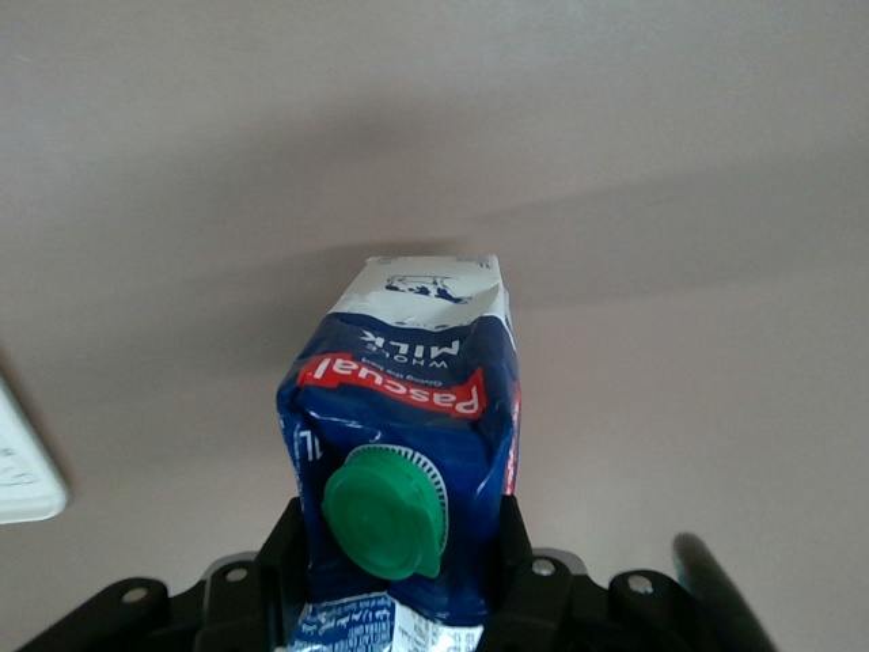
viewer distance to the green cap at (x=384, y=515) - 12 centimeters
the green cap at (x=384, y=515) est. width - 3 centimeters
